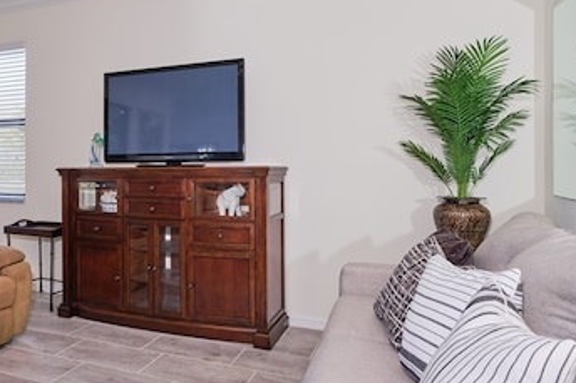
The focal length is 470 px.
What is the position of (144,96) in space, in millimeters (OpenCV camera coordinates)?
(-1106, -736, 3405)

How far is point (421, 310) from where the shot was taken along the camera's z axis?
1677mm

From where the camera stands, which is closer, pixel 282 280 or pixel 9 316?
pixel 9 316

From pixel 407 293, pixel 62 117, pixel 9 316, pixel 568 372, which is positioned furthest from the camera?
pixel 62 117

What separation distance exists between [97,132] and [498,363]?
3492mm

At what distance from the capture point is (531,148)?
10.0ft

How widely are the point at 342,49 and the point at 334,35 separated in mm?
113

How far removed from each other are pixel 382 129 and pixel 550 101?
0.89 metres

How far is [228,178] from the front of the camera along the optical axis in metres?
2.98

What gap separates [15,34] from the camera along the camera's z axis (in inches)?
153

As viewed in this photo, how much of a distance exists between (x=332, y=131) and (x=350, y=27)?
2.33 ft

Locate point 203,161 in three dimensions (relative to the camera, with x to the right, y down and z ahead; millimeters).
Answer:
(-633, -226, 3354)

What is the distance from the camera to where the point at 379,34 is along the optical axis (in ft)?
10.4

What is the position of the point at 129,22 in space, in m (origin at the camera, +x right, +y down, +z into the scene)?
(-1.31, -1.41, 3.60)

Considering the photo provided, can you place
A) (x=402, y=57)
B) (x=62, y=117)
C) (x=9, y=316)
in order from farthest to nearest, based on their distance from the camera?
(x=62, y=117)
(x=402, y=57)
(x=9, y=316)

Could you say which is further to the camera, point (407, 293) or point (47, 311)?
point (47, 311)

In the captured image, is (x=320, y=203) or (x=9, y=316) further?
(x=320, y=203)

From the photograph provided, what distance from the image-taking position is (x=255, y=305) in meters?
3.01

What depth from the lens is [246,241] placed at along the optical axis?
9.81ft

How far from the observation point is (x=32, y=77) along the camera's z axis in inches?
152

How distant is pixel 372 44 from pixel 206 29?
1.22 meters

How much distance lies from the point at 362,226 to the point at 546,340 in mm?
2283

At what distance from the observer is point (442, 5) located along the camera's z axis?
10.1 feet
